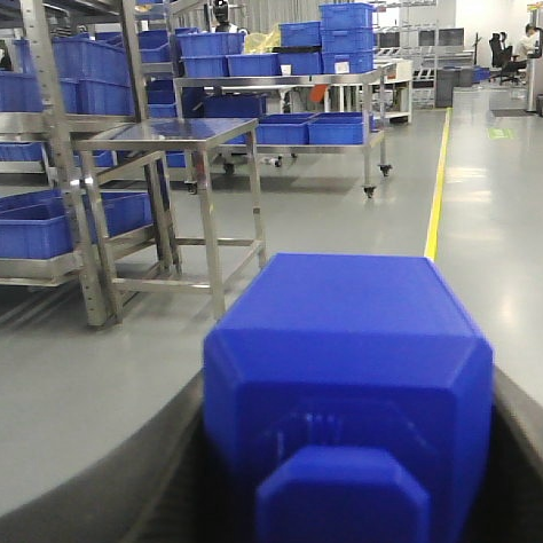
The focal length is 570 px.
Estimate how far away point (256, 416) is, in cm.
8.1
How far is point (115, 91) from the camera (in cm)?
251.8
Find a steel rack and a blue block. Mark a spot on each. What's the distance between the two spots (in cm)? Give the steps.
Steel rack: pixel (75, 172), depth ≈ 214.2 cm
Blue block: pixel (344, 311), depth ≈ 9.8 cm
Offset in the image plane ≈ 106.0 cm
Depth offset = 214.2 − 9.8 = 204.4 cm
Distance = √(offset in the image plane² + depth offset²) = √(106.0² + 204.4²) = 230.3 cm
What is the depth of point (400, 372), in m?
0.080
